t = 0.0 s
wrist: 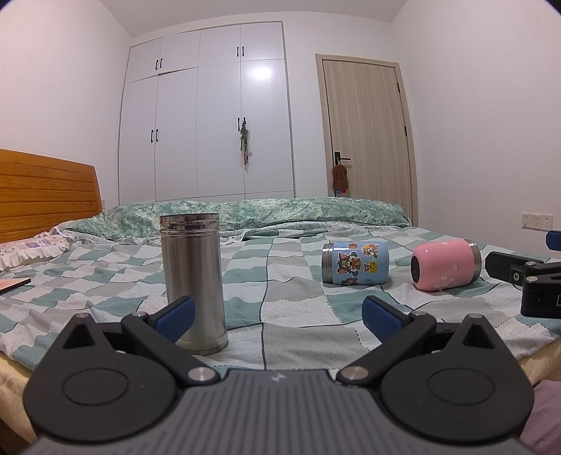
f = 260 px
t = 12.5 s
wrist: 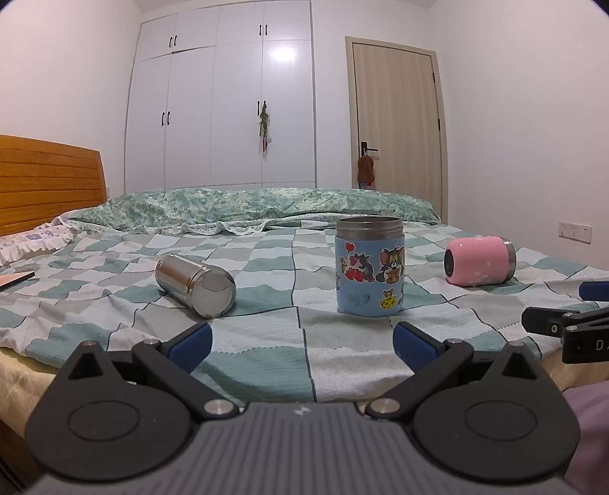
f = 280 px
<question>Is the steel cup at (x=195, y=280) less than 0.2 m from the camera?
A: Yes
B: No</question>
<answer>B</answer>
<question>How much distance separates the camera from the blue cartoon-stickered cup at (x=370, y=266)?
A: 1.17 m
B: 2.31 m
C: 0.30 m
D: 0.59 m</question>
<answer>C</answer>
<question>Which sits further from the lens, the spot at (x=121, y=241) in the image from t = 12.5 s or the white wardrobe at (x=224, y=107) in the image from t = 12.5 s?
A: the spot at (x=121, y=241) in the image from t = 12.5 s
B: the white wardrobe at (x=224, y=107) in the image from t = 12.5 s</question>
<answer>B</answer>
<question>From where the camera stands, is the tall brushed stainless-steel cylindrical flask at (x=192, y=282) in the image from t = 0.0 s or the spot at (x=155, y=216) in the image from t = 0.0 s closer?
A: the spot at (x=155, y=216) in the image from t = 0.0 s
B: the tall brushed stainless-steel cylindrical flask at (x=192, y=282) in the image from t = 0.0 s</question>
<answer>B</answer>
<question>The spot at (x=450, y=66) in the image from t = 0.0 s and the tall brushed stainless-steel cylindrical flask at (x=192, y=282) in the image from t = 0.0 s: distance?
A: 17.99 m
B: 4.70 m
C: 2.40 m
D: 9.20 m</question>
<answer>C</answer>
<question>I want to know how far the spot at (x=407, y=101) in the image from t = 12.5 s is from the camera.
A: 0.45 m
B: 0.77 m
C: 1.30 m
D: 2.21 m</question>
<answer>D</answer>
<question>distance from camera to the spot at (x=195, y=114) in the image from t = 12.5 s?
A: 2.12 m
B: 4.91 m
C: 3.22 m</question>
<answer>A</answer>
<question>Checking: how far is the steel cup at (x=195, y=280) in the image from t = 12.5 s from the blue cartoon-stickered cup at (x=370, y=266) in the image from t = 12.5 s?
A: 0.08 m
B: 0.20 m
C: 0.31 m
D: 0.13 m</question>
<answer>B</answer>
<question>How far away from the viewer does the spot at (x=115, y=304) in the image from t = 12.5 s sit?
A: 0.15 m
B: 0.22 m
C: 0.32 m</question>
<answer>C</answer>
